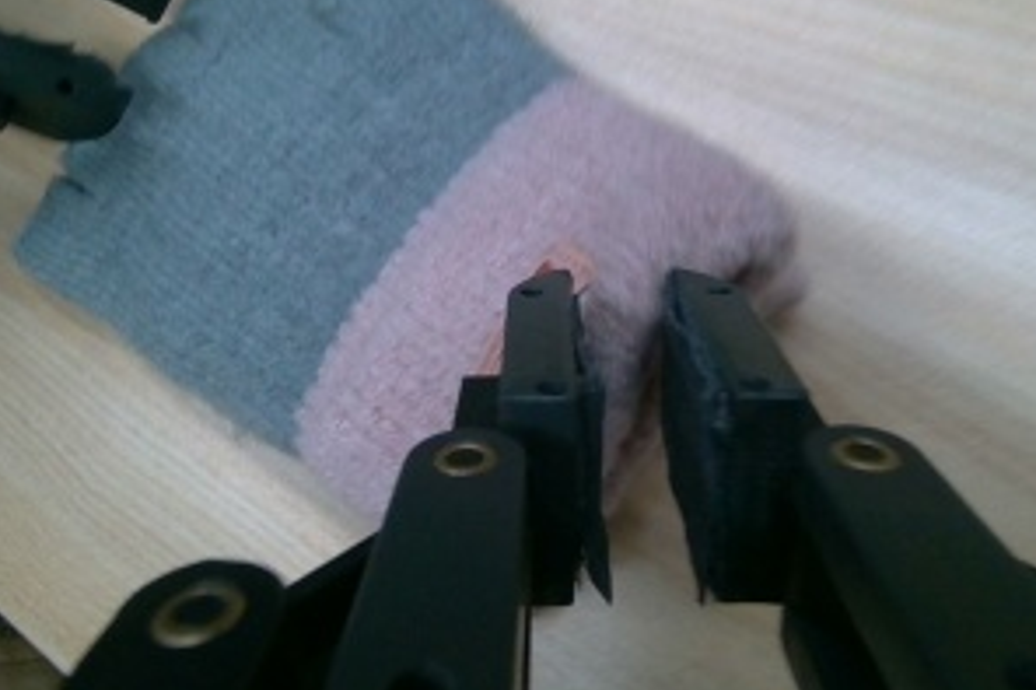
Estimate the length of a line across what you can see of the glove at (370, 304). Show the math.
Actual span ≈ 10.0 cm
Opposite edges: (270, 442), (552, 54)
Span in the image = sqrt((552 - 270)^2 + (442 - 54)^2) = 480 px
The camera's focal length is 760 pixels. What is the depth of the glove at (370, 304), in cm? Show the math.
Distance = focal length * actual span / span in the image = 760 * 10.0 / 480 = 15.8 cm
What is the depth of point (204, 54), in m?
0.179
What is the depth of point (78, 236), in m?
0.176
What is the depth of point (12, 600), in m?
0.164
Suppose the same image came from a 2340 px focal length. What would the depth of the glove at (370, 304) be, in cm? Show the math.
Distance = focal length * actual span / span in the image = 2340 * 10.0 / 480 = 48.8 cm
